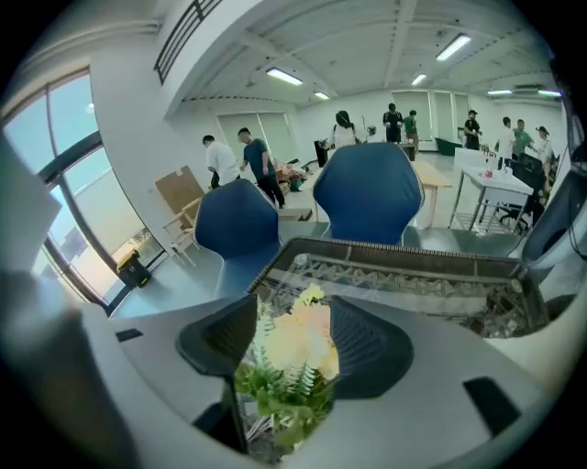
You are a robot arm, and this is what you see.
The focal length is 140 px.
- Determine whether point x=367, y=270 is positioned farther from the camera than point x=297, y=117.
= no
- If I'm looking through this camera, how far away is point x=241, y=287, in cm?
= 60.7
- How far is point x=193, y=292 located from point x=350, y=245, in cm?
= 173.0
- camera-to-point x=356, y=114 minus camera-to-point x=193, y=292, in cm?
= 260.2
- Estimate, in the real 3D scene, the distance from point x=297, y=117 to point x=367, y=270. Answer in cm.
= 679.0
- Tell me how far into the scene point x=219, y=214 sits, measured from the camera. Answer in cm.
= 66.7
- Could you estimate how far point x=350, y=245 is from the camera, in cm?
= 31.6
